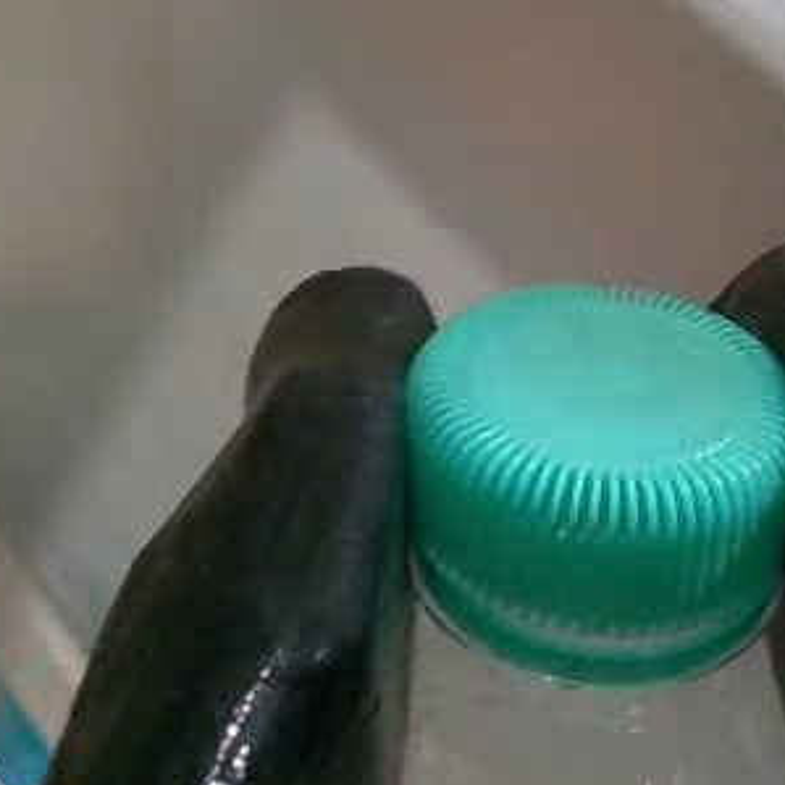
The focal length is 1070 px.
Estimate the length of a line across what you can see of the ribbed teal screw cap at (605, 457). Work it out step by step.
Physical span ≈ 3.0 cm
Endpoints: (605, 287), (605, 681)
Span in pixels = 681 - 287 = 394 px
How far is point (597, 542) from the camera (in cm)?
6.8
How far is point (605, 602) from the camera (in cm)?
7.0
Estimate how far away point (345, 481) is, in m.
0.066
